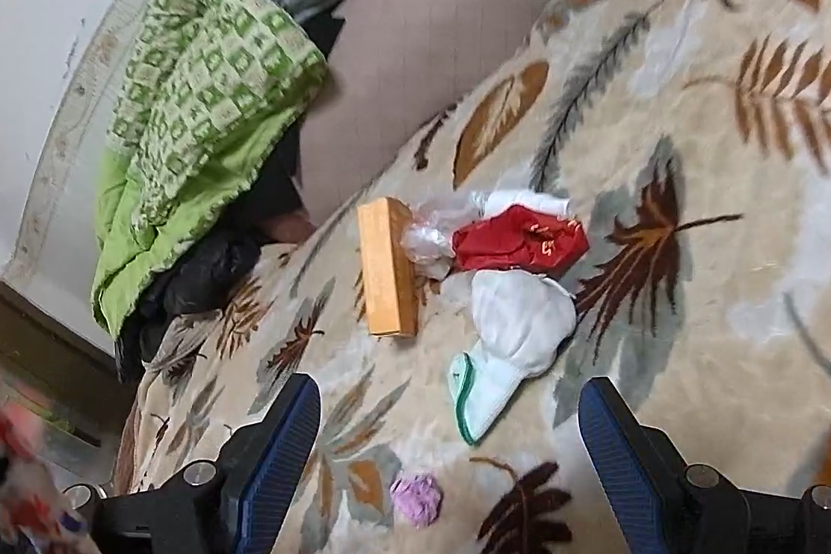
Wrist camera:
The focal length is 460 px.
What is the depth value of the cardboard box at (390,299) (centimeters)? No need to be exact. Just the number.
33
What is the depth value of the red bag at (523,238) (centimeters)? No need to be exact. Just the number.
30
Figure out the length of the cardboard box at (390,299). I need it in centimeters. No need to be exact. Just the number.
10
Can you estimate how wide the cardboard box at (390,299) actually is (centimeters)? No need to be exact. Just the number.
4
